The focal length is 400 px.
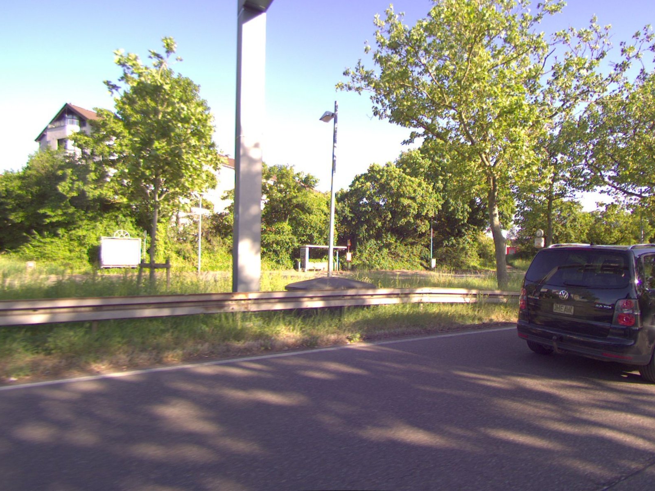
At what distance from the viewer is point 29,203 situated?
3693 centimetres

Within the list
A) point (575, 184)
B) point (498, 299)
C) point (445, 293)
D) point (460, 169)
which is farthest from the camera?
point (575, 184)

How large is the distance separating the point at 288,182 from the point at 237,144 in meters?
29.8

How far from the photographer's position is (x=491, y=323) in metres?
4.85

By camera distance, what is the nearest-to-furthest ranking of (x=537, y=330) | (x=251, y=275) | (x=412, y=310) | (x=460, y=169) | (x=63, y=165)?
1. (x=537, y=330)
2. (x=251, y=275)
3. (x=412, y=310)
4. (x=460, y=169)
5. (x=63, y=165)

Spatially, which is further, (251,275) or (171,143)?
(171,143)

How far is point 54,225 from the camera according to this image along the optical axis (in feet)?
104

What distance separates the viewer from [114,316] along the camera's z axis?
5.81 metres

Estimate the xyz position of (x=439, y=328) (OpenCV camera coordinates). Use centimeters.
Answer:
(211, 152, 751)

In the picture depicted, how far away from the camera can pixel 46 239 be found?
1247 inches

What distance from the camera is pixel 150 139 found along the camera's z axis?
29.5ft

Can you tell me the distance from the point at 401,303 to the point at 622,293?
440cm

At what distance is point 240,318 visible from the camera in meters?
6.60

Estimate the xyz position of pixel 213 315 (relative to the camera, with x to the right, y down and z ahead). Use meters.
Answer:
(-1.80, 1.07, 6.50)

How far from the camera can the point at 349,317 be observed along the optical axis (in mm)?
7507

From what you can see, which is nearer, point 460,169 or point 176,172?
point 176,172

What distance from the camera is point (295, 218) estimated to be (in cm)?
3813

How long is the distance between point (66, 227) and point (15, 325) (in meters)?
32.9

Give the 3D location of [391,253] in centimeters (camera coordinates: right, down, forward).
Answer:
(715, 84, 4447)

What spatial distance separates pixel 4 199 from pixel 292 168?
23889mm

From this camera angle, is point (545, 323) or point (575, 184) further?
point (575, 184)

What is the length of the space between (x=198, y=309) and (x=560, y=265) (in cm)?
507

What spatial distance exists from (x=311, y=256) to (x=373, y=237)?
23.4 ft
